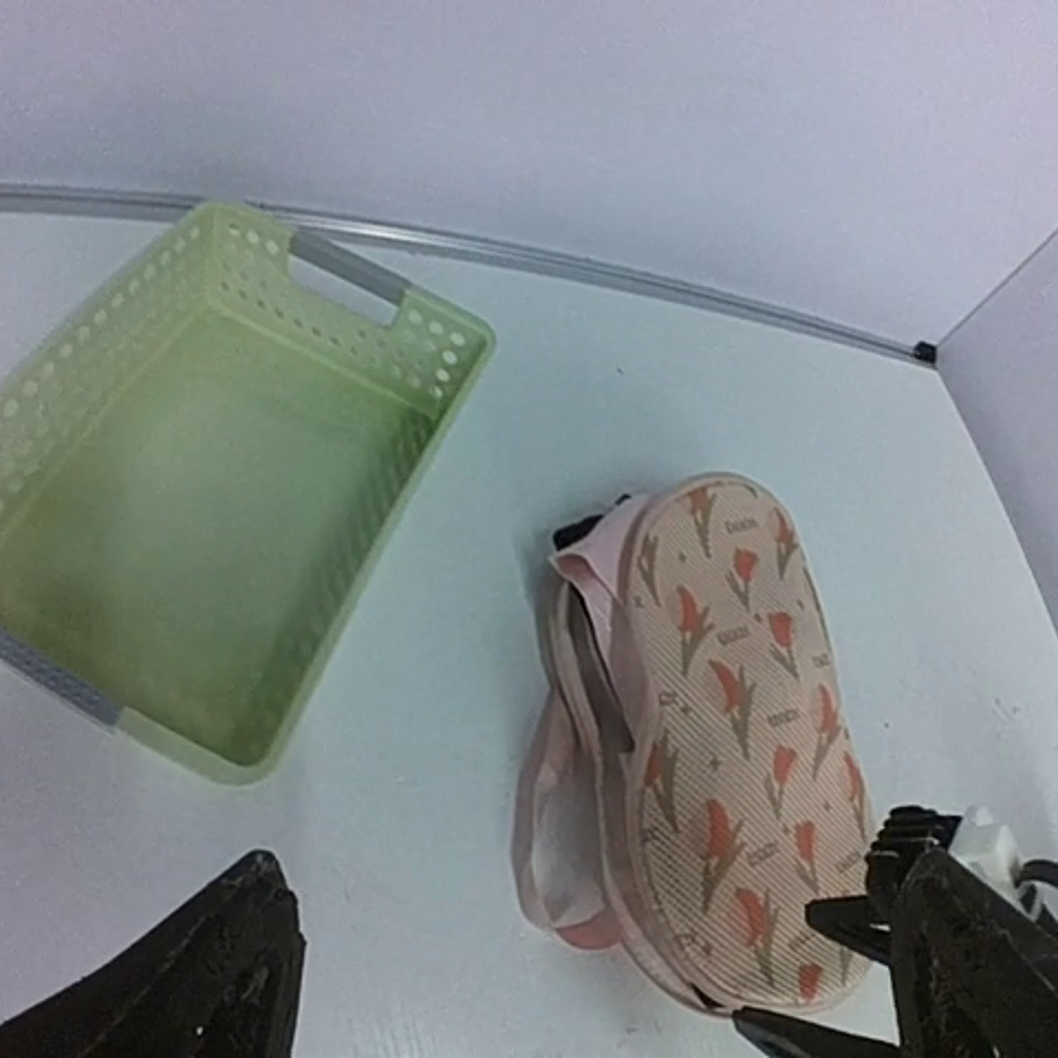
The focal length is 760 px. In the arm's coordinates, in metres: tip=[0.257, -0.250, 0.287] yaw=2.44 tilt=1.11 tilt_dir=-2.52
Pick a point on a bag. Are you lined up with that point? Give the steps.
Bag: pixel (684, 640)
Where the gripper would land if it went straight down: (332, 939)
Error right in the picture: about 0.150 m
Error up in the picture: about 0.161 m
Picture right, in the arm's axes = (cos(yaw), sin(yaw)) = (cos(2.44), sin(2.44)) = (-0.764, 0.645)
Picture up, in the arm's axes = (-sin(yaw), cos(yaw)) = (-0.645, -0.764)
Move = error right * picture right + error up * picture up = 0.150 * (-0.764, 0.645) + 0.161 * (-0.645, -0.764) = (-0.218, -0.026) m
Goal = tip + move = (0.257, -0.250) + (-0.218, -0.026) = (0.039, -0.276) m
Distance to move = sqrt((-0.218)^2 + (-0.026)^2) = 0.220 m
Lined up (within 0.02 m)? 0.220 >= 0.02, so no
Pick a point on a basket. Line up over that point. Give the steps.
Basket: pixel (155, 523)
Where the gripper would land if it went straight down: (332, 939)
Error right in the picture: about -0.131 m
Error up in the picture: about 0.193 m
Picture right, in the arm's axes = (cos(yaw), sin(yaw)) = (cos(2.44), sin(2.44)) = (-0.764, 0.645)
Picture up, in the arm's axes = (-sin(yaw), cos(yaw)) = (-0.645, -0.764)
Move = error right * picture right + error up * picture up = -0.131 * (-0.764, 0.645) + 0.193 * (-0.645, -0.764) = (-0.024, -0.232) m
Goal = tip + move = (0.257, -0.250) + (-0.024, -0.232) = (0.233, -0.482) m
Distance to move = sqrt((-0.024)^2 + (-0.232)^2) = 0.233 m
Lined up to begin with (within 0.02 m)? 0.233 >= 0.02, so no
